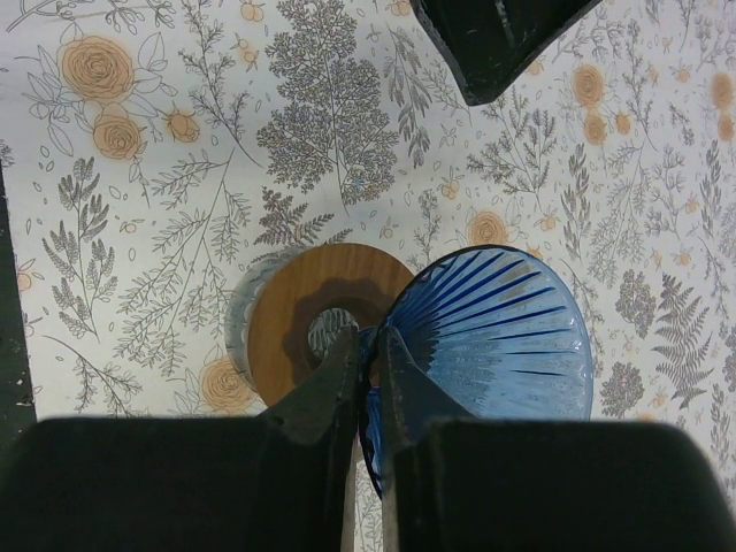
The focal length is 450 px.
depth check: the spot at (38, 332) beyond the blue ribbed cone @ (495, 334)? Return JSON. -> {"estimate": true}
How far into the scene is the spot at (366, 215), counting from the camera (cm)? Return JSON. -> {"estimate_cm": 34.4}
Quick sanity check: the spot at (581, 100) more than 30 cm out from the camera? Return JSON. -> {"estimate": true}
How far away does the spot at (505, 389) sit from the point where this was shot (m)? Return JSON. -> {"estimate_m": 0.191}
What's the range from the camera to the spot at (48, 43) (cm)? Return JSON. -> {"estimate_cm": 26.3}
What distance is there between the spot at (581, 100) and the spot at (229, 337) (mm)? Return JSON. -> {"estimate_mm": 378}
